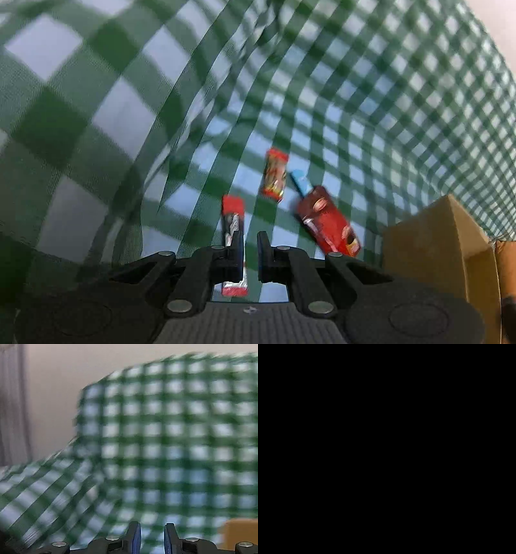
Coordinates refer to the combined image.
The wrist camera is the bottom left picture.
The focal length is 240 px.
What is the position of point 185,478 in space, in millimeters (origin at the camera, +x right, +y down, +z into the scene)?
(141, 73, 594)

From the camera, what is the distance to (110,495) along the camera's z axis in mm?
650

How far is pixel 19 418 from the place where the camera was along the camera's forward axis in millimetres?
980

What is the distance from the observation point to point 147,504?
2.053 feet

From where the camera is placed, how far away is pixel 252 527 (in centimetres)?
31.2

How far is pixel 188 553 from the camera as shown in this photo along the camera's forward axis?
0.305 feet

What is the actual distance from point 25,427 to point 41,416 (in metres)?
0.089

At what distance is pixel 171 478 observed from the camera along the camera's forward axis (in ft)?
1.990

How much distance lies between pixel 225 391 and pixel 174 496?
0.300 m

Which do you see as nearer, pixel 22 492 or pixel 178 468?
pixel 22 492

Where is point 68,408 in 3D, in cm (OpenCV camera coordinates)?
(-25.1, -16.7, 97.2)

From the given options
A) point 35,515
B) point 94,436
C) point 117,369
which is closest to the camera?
point 35,515

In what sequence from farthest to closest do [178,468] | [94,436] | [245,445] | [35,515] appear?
[94,436], [178,468], [245,445], [35,515]

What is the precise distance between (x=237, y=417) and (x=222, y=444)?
80mm

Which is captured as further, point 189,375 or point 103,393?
point 103,393

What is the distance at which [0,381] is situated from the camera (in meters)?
0.864

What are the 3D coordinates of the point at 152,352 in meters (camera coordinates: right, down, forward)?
(0.075, -0.341, 0.805)

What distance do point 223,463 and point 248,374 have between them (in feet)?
0.806

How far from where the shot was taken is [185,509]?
0.587m

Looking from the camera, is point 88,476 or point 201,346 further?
point 201,346

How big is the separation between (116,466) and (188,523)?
24.5 centimetres

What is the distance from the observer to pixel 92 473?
0.626 m

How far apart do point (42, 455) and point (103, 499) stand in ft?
1.779
